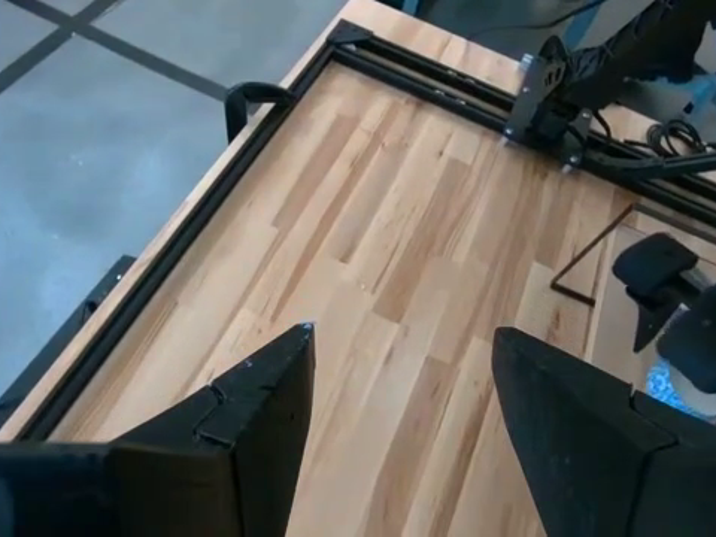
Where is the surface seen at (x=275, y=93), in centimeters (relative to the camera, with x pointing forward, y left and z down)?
(69.7, 11.9, -25.2)

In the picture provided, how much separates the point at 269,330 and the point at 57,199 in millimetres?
1374

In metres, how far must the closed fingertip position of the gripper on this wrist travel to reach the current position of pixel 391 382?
0.466

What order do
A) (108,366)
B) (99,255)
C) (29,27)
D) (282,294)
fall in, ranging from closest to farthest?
(108,366) < (282,294) < (99,255) < (29,27)

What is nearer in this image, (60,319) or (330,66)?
(330,66)

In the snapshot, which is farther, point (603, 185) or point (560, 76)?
point (603, 185)

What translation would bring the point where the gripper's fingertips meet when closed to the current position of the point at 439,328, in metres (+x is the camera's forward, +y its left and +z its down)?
(0.492, -0.090, 0.055)

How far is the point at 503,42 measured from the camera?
6.976 feet

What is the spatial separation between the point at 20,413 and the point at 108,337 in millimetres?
106

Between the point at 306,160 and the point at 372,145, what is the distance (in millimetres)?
105

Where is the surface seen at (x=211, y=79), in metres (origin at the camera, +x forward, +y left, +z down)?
(1.927, 0.585, -0.752)

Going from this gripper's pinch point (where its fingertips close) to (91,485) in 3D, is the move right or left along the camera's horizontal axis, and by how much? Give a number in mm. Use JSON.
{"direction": "left", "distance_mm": 31}

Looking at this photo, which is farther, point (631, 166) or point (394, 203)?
point (631, 166)

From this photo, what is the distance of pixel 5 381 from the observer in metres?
1.298

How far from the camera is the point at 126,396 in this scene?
20.10 inches

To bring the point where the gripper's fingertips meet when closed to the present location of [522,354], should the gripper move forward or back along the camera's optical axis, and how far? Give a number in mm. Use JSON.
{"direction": "back", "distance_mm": 20}

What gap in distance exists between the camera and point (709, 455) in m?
0.055

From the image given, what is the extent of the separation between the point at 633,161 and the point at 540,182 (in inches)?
5.86

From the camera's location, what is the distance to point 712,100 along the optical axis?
2210 mm

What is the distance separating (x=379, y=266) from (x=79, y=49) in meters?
1.911

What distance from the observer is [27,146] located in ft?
5.441

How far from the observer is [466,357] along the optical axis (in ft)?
1.931

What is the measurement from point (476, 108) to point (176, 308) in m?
0.550

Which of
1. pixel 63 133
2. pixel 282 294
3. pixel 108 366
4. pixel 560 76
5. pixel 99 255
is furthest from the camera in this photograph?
pixel 63 133

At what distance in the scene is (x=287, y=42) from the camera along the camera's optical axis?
2095 mm

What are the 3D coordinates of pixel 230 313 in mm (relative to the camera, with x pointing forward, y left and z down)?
(570, 150, 54)

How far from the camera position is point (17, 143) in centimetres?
165.9
